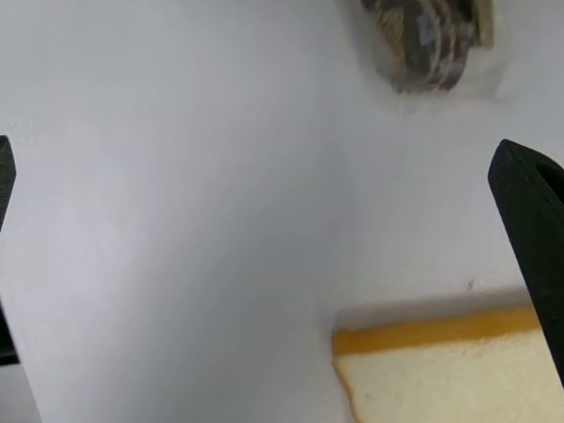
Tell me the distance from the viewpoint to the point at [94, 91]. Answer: 23.5 cm
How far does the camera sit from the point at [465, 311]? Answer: 26.9 cm
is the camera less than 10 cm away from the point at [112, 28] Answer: no
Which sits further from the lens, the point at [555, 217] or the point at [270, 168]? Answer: the point at [270, 168]
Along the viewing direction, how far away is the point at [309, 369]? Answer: 27.6 cm
